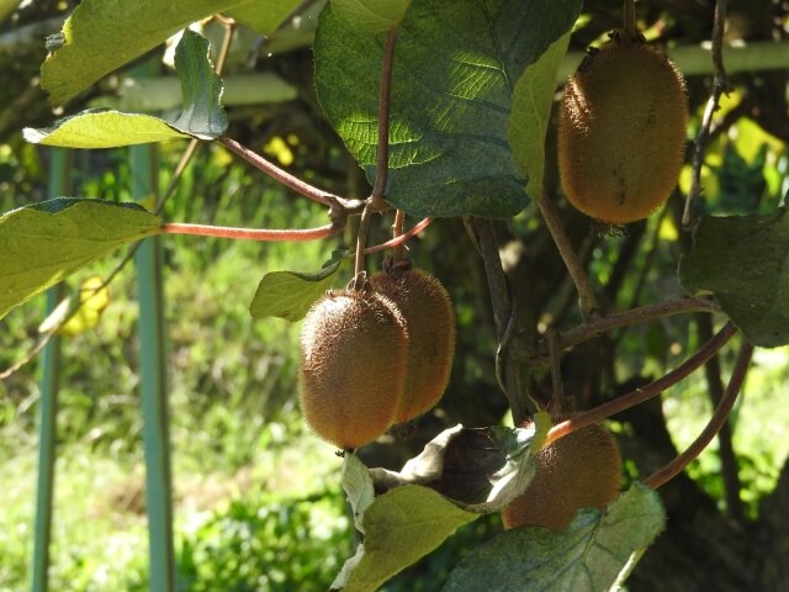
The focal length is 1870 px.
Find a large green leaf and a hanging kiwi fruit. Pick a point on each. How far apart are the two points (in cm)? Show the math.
Large green leaf: pixel (147, 126), depth ≈ 70.0 cm
Hanging kiwi fruit: pixel (623, 131), depth ≈ 66.4 cm
Offset across the image ≈ 17.4 cm
Depth offset = 70.0 − 66.4 = 3.6 cm
Straight-line distance = √(offset across the image² + depth offset²) = √(17.4² + 3.6²) = 17.8 cm
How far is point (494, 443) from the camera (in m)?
0.654
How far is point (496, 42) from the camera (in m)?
0.677
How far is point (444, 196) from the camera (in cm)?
69.0
